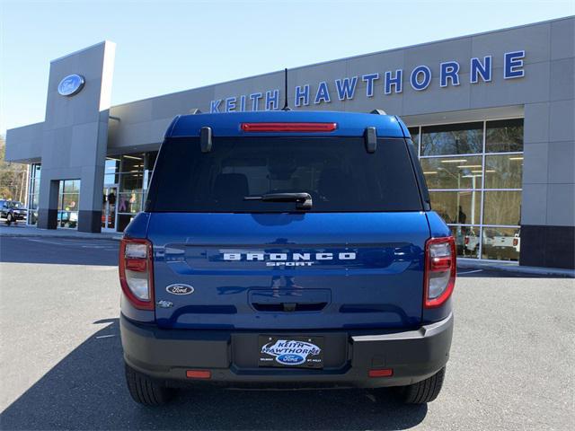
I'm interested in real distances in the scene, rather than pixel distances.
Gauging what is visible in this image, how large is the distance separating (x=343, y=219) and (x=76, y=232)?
25.5 meters

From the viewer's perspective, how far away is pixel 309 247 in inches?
96.1

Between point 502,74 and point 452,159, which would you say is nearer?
point 502,74

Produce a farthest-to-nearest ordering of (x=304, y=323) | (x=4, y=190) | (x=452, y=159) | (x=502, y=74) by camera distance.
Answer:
(x=4, y=190), (x=452, y=159), (x=502, y=74), (x=304, y=323)

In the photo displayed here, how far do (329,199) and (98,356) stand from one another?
10.2 ft

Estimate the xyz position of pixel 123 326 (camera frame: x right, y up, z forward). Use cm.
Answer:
(-99, -67, 260)

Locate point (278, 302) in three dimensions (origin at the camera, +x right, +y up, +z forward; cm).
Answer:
(-5, -49, 243)

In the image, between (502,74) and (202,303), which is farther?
(502,74)

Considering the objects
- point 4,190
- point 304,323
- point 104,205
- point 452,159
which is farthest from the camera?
point 4,190

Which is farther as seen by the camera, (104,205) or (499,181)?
(104,205)

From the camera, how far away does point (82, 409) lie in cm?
312

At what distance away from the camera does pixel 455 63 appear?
14.1 m

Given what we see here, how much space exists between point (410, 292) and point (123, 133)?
23916mm

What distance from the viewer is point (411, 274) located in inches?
97.3

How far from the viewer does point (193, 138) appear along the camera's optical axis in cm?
276

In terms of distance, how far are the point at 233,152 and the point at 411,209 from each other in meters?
1.17

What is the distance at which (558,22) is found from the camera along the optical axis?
1263 cm

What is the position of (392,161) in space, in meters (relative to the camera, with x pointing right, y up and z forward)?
(0.66, 0.34, 2.71)

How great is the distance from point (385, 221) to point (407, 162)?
0.46 m

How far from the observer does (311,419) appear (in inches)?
117

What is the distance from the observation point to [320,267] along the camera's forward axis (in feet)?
8.00

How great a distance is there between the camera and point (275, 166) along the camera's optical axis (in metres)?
2.78

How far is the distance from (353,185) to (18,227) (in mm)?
32259
